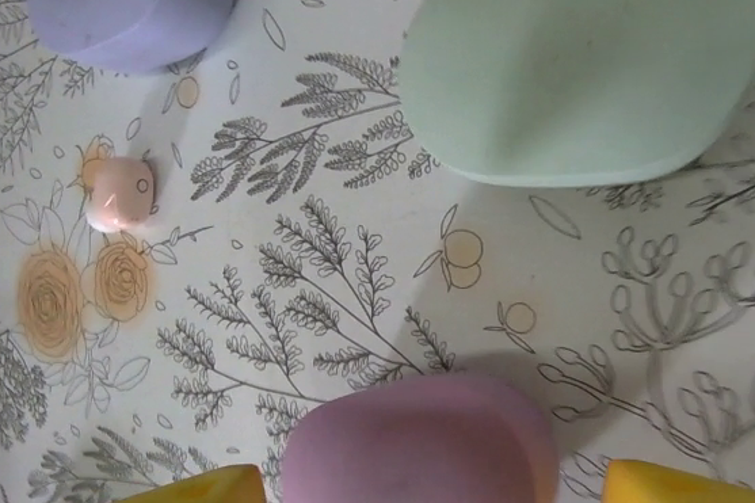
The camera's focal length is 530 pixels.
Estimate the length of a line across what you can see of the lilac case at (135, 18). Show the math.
True size ≈ 5.5 cm
Opposite edges: (30, 18), (227, 18)
Size in pixels = 227 − 30 = 197 px
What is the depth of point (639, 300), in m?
0.106
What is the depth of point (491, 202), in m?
0.118
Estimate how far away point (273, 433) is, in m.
0.148
